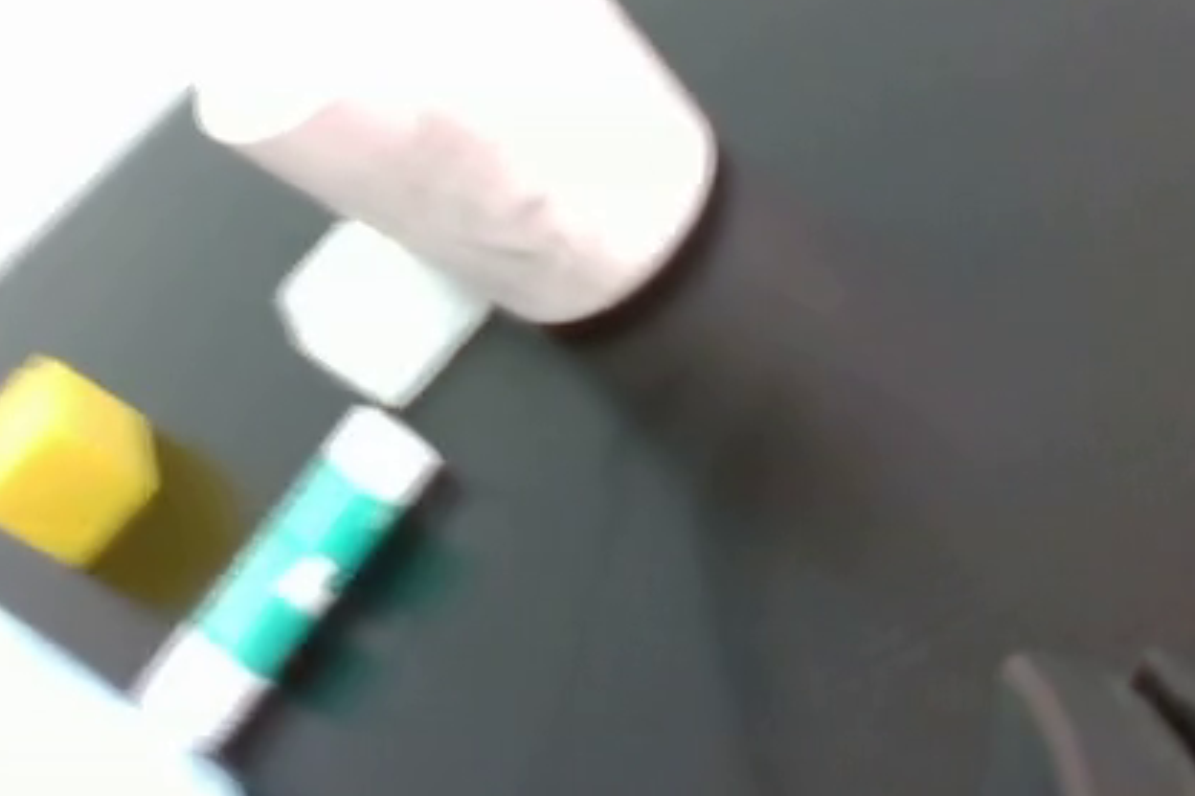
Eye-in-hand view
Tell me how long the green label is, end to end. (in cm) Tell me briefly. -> Around 4.2 centimetres, longest side.
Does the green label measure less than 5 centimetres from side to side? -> Yes
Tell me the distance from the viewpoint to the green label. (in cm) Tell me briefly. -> About 34.4 centimetres from the camera.
